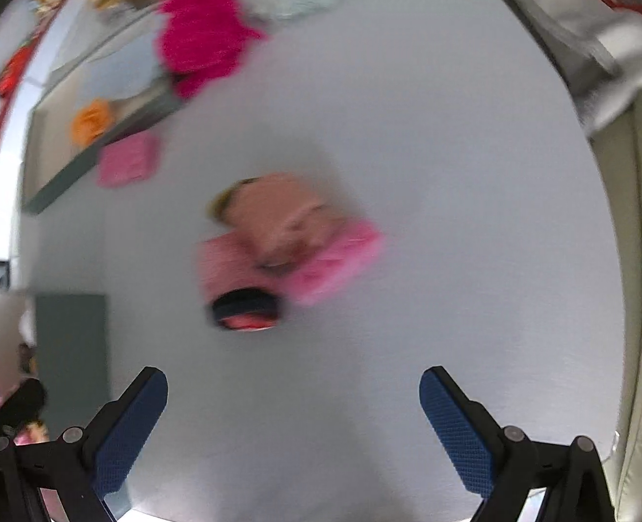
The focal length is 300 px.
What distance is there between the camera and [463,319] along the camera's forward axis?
212 millimetres

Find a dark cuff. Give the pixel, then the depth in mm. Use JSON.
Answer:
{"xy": [244, 304], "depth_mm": 179}

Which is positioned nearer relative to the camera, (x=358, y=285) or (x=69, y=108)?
(x=358, y=285)

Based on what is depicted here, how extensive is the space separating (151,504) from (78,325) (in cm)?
23.0

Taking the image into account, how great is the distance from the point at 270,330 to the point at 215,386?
0.073m

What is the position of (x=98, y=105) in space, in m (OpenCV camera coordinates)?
(-0.252, -0.193, 0.248)

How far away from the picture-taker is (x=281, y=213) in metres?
0.187

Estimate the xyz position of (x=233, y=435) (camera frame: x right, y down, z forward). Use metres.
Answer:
(-0.075, 0.152, 0.224)

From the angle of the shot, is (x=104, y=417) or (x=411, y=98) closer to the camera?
(x=104, y=417)

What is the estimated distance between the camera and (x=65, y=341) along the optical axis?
0.637ft

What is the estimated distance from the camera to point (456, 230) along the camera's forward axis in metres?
0.221

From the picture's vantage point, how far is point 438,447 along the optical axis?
201 millimetres

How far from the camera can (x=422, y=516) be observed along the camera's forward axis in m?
0.192

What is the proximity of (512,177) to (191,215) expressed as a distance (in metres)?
0.288

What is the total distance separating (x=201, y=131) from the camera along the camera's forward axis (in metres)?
0.260

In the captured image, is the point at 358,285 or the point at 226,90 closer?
the point at 358,285

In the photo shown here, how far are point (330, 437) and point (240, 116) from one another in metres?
0.295

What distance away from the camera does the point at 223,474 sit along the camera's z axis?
0.220 metres
